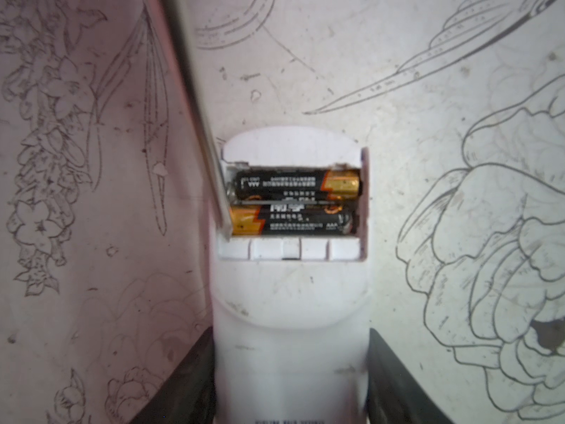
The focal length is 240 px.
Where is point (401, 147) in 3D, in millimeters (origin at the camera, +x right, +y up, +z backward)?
(47, 24, -93)

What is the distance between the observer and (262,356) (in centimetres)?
7.9

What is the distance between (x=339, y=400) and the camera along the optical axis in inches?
3.15

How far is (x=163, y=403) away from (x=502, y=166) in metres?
0.136

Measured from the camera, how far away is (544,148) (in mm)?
90

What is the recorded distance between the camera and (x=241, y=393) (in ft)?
0.263

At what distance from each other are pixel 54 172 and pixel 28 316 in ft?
0.188

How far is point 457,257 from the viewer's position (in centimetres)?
9.4

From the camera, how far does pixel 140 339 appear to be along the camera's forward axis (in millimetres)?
102

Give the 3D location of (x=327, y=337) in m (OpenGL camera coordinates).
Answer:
(0.015, -0.038, -0.078)

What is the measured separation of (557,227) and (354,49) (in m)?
0.105

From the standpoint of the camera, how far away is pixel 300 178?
0.081m

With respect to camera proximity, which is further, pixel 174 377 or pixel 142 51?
pixel 142 51

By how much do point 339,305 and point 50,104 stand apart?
0.434 feet

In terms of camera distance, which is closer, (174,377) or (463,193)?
(174,377)

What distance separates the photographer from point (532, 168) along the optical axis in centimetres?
9.1
